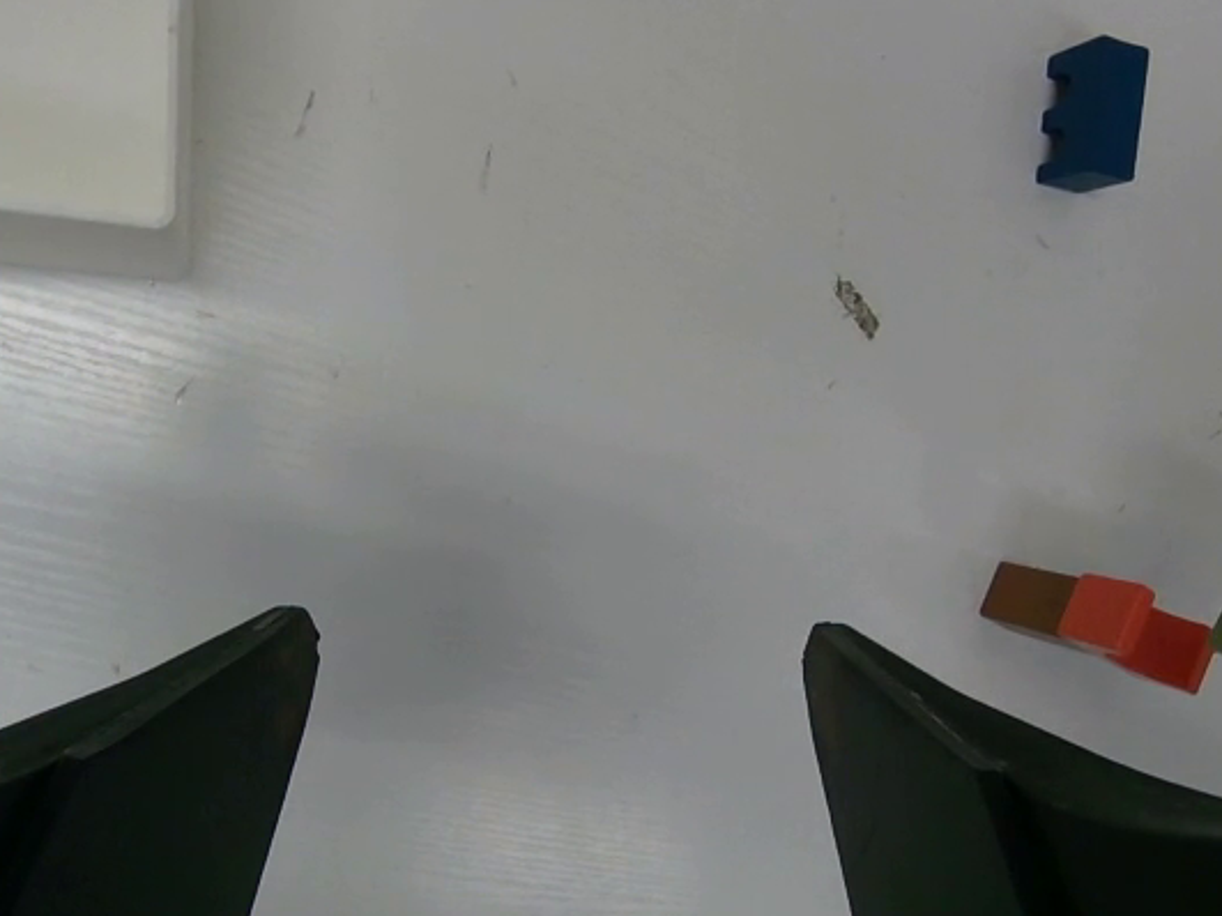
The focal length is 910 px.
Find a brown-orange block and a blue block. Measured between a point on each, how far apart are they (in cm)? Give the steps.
Brown-orange block: at (1105, 615), depth ≈ 37.5 cm
Blue block: at (1094, 120), depth ≈ 40.5 cm
Gap across the image ≈ 22.1 cm
Depth gap = 40.5 - 37.5 = 3.0 cm
Distance = sqrt(gap across the image^2 + depth gap^2) = sqrt(22.1^2 + 3.0^2) = 22.3 cm
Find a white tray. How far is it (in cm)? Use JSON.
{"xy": [21, 97], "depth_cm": 27.3}
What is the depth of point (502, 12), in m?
0.325
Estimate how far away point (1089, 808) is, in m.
0.072
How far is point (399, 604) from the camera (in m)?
0.340
